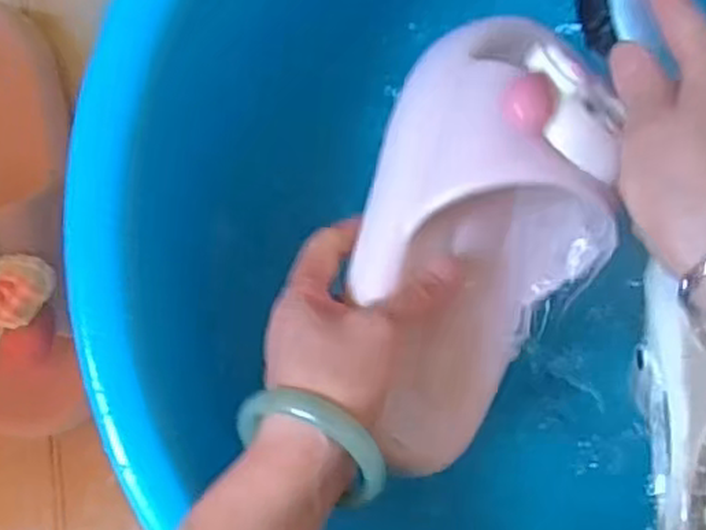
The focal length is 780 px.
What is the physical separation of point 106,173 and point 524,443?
245mm

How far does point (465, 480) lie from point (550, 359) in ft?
0.27

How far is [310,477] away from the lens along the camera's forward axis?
0.29 meters

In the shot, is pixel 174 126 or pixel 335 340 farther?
pixel 174 126

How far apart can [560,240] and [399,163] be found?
9.4 centimetres

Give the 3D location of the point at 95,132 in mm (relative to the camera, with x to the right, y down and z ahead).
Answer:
(-105, -51, 343)

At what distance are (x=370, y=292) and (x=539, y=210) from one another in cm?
10.9

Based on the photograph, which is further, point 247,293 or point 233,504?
point 247,293

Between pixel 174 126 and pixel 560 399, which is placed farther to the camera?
pixel 560 399

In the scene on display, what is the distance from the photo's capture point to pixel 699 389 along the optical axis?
0.40m

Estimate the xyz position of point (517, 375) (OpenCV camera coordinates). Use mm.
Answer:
(88, 60, 410)

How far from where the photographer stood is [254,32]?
413 mm

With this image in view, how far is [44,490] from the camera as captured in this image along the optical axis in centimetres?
47.8

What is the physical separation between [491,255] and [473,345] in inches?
1.89

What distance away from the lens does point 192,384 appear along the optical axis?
1.209ft

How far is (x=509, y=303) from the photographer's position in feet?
1.34

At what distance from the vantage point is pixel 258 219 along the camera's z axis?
0.43 metres

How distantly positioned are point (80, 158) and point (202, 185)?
6.4cm

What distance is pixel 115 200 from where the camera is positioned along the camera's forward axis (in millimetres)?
337

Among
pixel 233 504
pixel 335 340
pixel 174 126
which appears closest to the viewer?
pixel 233 504

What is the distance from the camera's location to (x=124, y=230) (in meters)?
0.34

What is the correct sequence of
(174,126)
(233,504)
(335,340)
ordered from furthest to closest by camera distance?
1. (174,126)
2. (335,340)
3. (233,504)

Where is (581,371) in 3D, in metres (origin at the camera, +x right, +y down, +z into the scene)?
(0.127, 0.060, 0.422)
